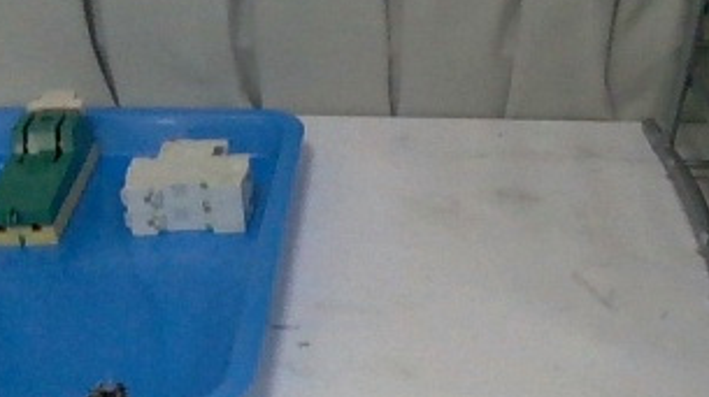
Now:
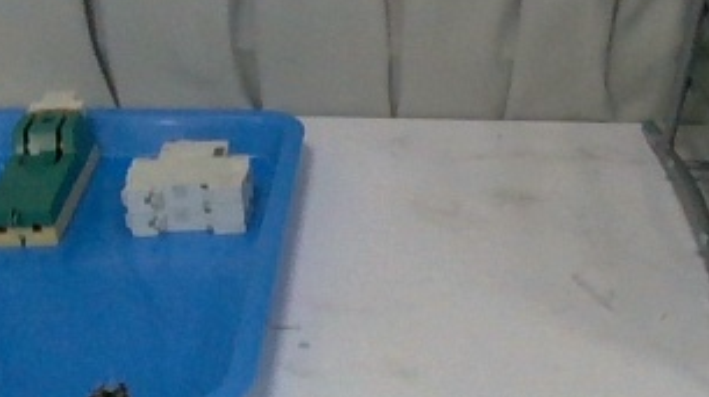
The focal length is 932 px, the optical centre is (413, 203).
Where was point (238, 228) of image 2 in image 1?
[237, 227]
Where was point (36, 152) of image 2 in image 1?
[35, 151]
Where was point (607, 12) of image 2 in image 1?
[608, 11]
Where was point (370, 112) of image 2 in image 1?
[370, 111]
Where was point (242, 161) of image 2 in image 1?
[242, 160]
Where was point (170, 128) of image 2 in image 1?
[169, 127]
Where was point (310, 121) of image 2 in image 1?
[310, 120]
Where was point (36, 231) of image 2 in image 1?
[35, 230]
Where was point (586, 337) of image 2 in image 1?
[587, 336]
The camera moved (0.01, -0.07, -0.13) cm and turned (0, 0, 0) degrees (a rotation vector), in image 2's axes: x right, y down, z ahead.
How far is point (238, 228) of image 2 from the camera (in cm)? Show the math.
In image 1: (237, 227)
Lens distortion: small
Corrected for the turn = (237, 227) rotated by (0, 0, 0) degrees = (237, 227)
Parallax in x = 237 − 238 = -1 px, too small to triangulate
Estimated depth ≈ 61.2 cm
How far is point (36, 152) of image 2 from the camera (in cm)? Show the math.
In image 1: (35, 151)
Lens distortion: small
Corrected for the turn = (35, 151) rotated by (0, 0, 0) degrees = (35, 151)
Parallax in x = 35 − 36 = -1 px, too small to triangulate
Estimated depth ≈ 63.9 cm
